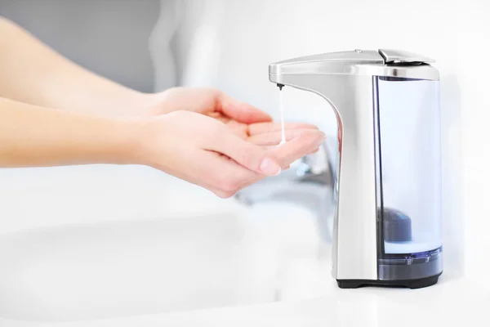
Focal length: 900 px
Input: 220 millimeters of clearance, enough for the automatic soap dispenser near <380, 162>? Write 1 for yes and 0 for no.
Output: 1
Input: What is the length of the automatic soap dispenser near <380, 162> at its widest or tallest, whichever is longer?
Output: 200 millimeters
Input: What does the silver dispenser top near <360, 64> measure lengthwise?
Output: 139 millimeters
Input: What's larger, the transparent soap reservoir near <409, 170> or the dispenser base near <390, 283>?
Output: the transparent soap reservoir
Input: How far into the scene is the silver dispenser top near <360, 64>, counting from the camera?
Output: 746 millimeters
